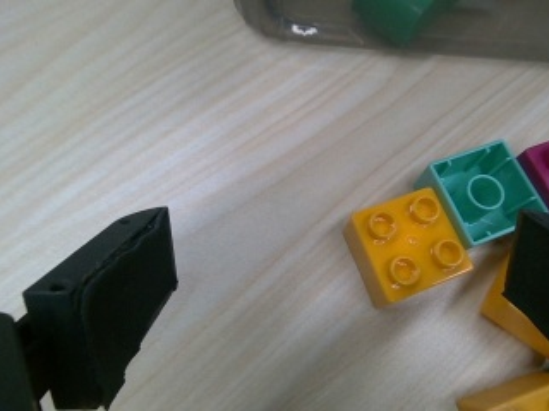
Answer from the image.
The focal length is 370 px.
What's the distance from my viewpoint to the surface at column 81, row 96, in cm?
It's roughly 16.6 centimetres from the lens.
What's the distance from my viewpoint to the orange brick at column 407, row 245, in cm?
It's roughly 12.0 centimetres from the lens.
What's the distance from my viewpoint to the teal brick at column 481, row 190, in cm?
It's roughly 12.7 centimetres from the lens.
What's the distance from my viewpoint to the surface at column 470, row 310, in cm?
It's roughly 13.0 centimetres from the lens.
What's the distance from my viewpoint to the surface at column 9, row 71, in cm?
It's roughly 17.1 centimetres from the lens.
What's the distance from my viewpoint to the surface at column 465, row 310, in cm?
It's roughly 13.0 centimetres from the lens.
